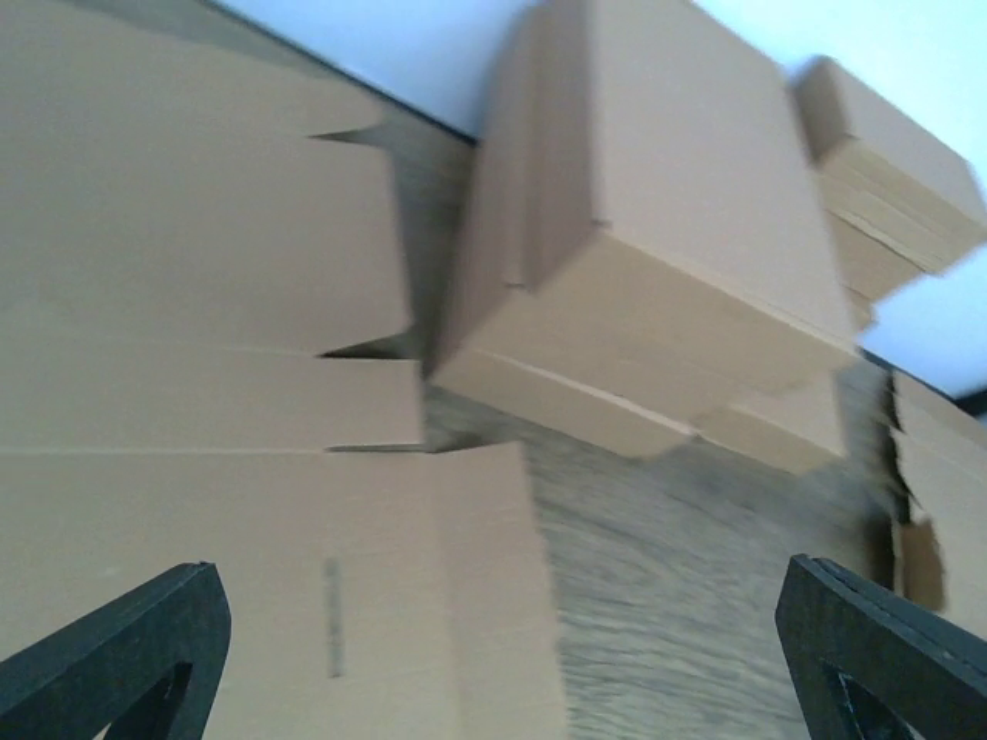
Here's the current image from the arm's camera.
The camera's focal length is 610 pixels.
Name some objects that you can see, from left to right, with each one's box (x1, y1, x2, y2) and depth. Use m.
1. flattened cardboard box: [0, 446, 566, 740]; 0.342 m
2. flattened cardboard box: [0, 18, 410, 355]; 0.376 m
3. flattened cardboard box: [0, 331, 424, 455]; 0.299 m
4. brown cardboard box: [440, 0, 854, 419]; 0.281 m
5. brown cardboard box: [441, 350, 692, 458]; 0.423 m
6. brown cardboard box: [697, 375, 847, 475]; 0.505 m
7. brown cardboard box: [794, 59, 987, 271]; 0.435 m
8. brown cardboard box: [828, 214, 924, 302]; 0.511 m
9. flattened cardboard box: [893, 430, 987, 638]; 0.662 m

